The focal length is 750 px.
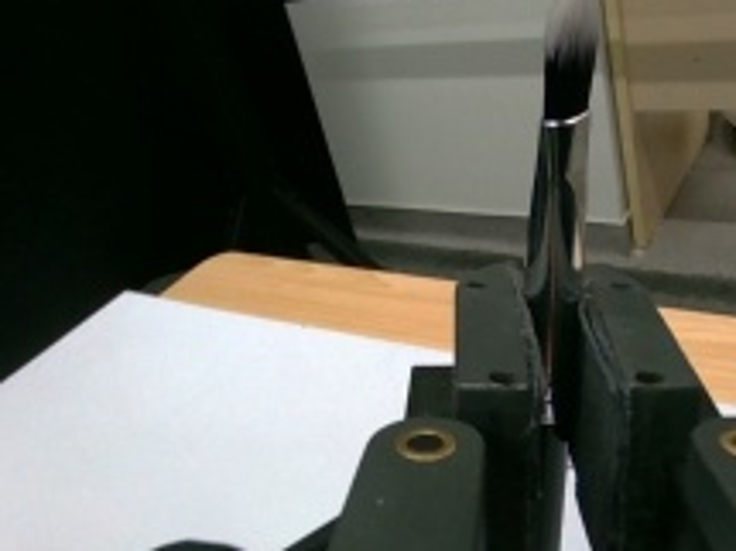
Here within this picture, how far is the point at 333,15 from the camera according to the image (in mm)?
1611

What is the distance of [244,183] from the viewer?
1.670 meters

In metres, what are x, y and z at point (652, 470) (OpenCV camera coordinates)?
(0.030, 0.020, 0.074)

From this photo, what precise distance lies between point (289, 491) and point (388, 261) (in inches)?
55.11

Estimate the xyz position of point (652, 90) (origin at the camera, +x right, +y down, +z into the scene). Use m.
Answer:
(0.541, -0.354, 1.357)

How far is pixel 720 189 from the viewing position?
1643 mm

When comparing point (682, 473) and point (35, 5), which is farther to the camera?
point (35, 5)

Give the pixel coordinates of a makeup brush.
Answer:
[552, 128]

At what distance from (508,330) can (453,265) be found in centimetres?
161.8

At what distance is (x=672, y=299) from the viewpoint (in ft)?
4.508

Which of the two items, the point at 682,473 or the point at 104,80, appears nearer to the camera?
the point at 682,473

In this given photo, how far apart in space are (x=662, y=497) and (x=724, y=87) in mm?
1401

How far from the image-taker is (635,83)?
4.487 ft

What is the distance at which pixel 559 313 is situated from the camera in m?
0.095

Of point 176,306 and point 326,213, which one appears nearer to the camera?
point 176,306

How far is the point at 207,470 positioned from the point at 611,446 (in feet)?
1.283

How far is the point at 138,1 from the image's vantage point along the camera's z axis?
151.7 cm

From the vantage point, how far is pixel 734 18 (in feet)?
3.928
